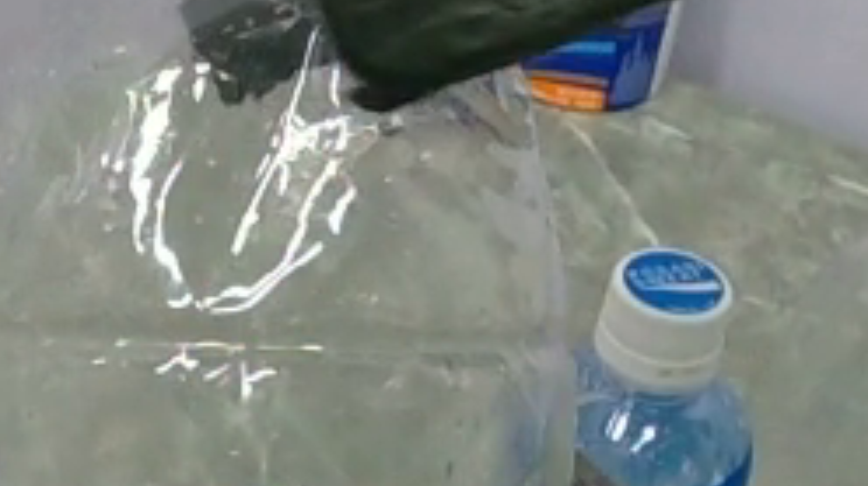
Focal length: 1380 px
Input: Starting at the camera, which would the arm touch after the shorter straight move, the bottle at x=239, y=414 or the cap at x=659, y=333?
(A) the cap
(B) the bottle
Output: B
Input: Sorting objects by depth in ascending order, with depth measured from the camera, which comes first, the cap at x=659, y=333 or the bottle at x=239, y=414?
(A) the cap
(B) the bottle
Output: B
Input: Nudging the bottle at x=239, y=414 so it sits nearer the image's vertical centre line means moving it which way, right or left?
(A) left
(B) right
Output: B
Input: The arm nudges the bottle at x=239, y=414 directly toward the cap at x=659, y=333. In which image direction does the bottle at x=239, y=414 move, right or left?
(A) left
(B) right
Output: B
